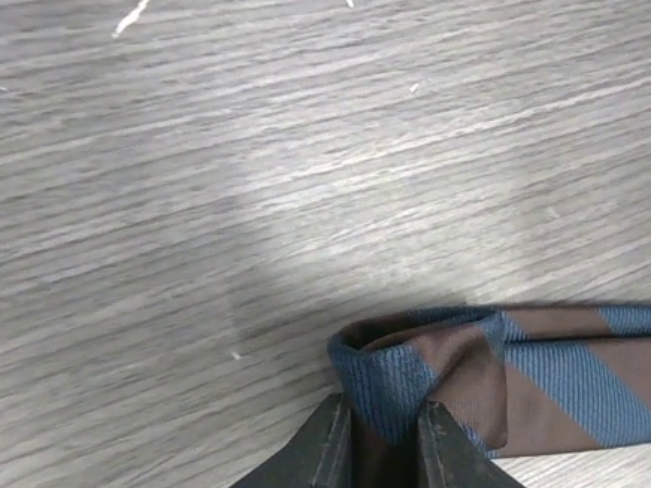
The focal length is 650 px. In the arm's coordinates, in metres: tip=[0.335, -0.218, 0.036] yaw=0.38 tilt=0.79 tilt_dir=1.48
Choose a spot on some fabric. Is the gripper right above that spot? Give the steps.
Fabric: pixel (560, 379)
Where the gripper would land: (345, 387)
Offset right in the picture ≈ 0.065 m
Offset up in the picture ≈ -0.003 m
Picture right, in the arm's axes = (cos(yaw), sin(yaw)) = (cos(0.38), sin(0.38)) = (0.929, 0.371)
Picture up, in the arm's axes = (-sin(yaw), cos(yaw)) = (-0.371, 0.929)
Move = offset right × picture right + offset up × picture up = 0.065 × (0.929, 0.371) + (-0.003) × (-0.371, 0.929) = (0.061, 0.021) m
Goal = tip + move = (0.335, -0.218) + (0.061, 0.021) = (0.396, -0.197) m
Distance to move = √(0.061² + 0.021²) = 0.065 m
Lined up (within 0.02 m)? 0.065 ≥ 0.02, so no
